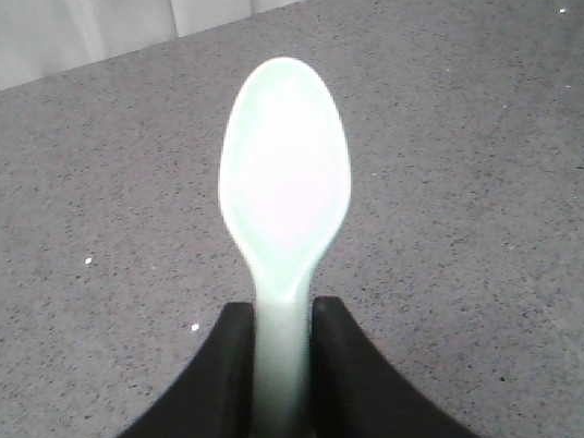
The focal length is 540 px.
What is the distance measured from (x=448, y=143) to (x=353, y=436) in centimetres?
48.9

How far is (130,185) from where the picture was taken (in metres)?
0.515

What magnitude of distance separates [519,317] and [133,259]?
0.320m

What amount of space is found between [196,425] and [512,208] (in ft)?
1.515

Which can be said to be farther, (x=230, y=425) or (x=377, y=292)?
(x=377, y=292)

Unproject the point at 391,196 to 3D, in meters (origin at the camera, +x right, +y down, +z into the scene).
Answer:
(0.091, -0.021, 0.495)

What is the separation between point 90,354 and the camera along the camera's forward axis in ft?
1.380

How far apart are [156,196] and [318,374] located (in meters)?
0.427

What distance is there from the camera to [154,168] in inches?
20.74

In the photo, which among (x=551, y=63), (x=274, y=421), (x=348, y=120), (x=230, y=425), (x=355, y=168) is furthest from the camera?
(x=551, y=63)

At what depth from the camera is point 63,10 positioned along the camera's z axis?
0.573 m

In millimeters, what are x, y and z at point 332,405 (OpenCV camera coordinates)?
(7, 31, 92)

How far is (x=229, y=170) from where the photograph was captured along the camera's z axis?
0.132m

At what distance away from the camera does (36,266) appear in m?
0.468

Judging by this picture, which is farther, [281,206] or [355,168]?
[355,168]

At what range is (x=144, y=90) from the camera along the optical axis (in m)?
0.590

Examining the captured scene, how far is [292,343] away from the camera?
0.118m

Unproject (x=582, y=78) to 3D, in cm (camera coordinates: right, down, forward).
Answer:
(30.6, -14.8, 57.4)

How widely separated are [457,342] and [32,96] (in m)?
0.506

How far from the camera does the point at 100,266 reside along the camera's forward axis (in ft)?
1.527

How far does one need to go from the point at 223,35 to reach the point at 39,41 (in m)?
0.206

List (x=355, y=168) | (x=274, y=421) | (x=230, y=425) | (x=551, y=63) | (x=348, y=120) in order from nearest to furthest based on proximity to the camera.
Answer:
(x=230, y=425)
(x=274, y=421)
(x=355, y=168)
(x=348, y=120)
(x=551, y=63)

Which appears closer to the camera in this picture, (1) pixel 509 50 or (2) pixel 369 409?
(2) pixel 369 409
